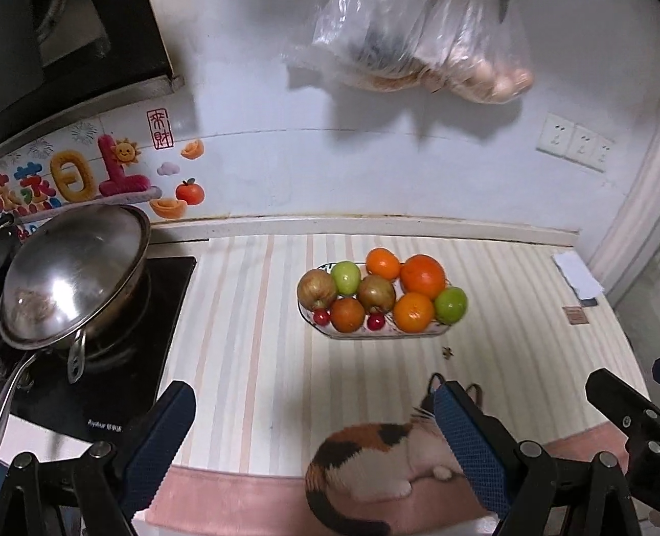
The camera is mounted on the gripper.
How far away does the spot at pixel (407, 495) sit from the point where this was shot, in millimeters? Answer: It's roughly 310 millimeters from the lens.
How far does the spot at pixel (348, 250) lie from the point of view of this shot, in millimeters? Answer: 623 millimeters, roughly.
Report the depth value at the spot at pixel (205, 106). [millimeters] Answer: Close to 447 millimeters.
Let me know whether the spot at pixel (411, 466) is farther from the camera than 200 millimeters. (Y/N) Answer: Y
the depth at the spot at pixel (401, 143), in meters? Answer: 0.526 meters, roughly.
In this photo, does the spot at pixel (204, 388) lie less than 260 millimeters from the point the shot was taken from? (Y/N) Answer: N
